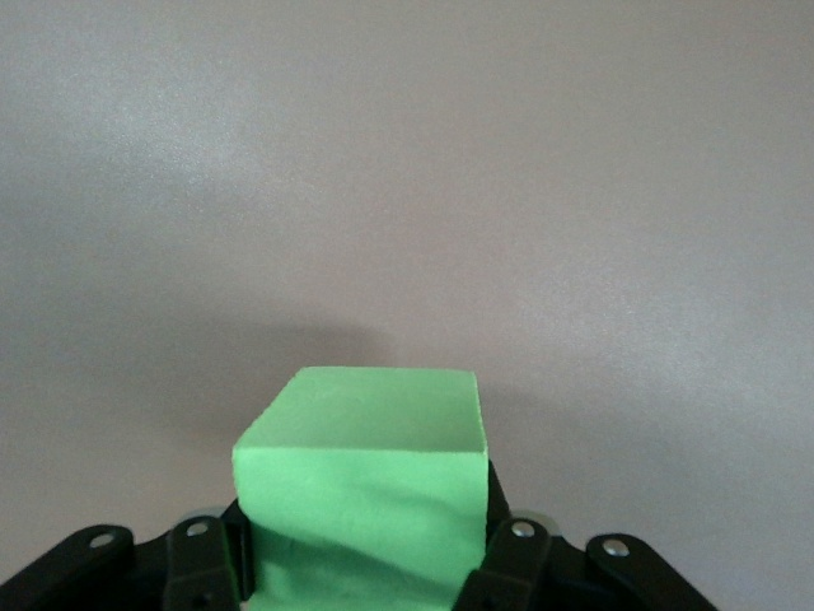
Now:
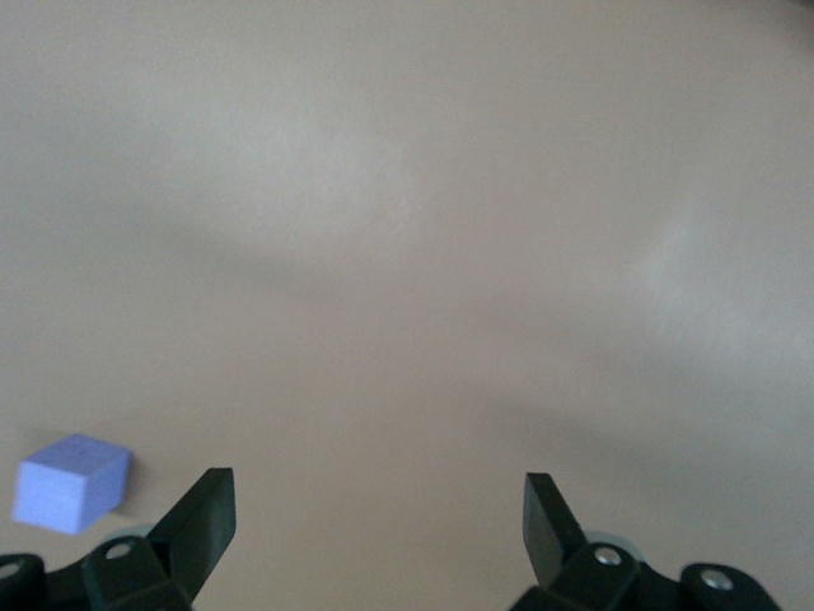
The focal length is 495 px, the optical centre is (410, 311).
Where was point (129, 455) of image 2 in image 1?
out of view
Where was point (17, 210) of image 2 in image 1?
out of view
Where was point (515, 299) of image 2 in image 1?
[266, 71]
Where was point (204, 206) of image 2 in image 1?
out of view
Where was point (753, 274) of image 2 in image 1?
[674, 48]
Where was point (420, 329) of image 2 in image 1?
[86, 120]
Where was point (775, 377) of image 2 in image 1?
[707, 233]
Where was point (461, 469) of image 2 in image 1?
[166, 396]
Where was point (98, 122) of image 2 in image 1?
out of view
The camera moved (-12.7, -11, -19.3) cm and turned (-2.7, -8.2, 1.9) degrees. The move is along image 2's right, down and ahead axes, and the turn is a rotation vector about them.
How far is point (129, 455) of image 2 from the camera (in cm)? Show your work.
In image 1: out of view, so can't triangulate
Estimated depth ≈ 47.8 cm
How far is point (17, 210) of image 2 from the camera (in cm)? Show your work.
In image 1: out of view, so can't triangulate
Estimated depth ≈ 45.5 cm
